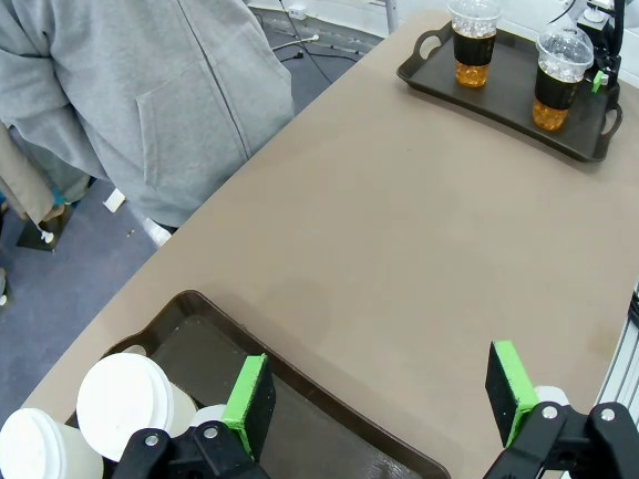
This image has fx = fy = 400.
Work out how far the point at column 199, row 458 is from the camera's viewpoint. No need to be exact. It's 9 centimeters away.
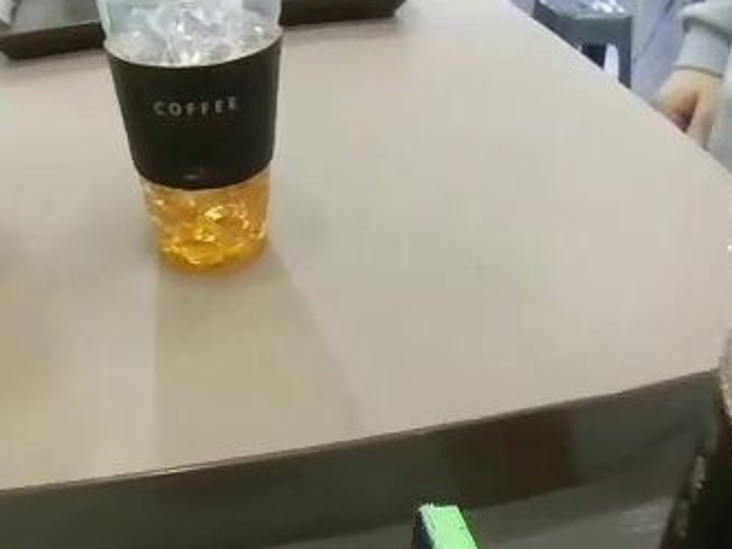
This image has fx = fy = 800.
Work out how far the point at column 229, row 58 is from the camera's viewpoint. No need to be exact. It's 31 centimeters away.
